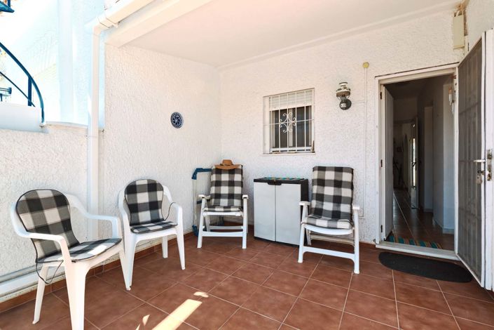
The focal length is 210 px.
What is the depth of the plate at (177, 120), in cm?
285.5
